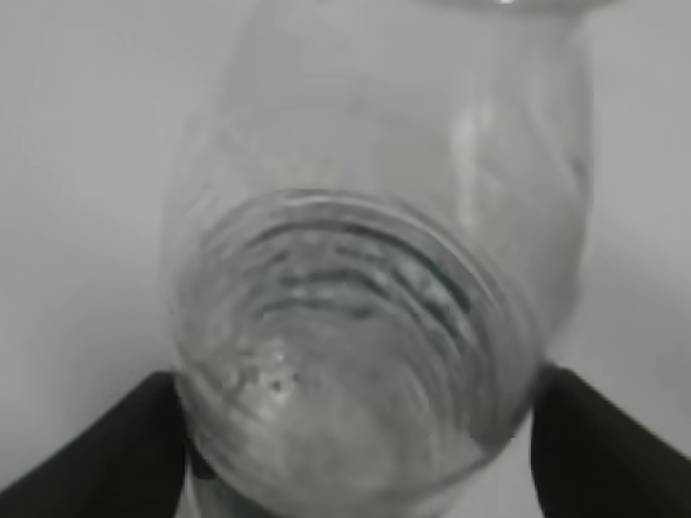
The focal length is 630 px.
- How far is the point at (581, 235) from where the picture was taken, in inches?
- 8.9 inches
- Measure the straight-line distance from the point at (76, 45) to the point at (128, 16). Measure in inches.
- 1.0 inches
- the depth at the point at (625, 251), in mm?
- 225 millimeters
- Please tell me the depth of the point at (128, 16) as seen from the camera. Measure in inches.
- 8.8 inches
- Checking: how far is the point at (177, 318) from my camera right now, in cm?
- 16.5 centimeters
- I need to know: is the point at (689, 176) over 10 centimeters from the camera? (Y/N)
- Y
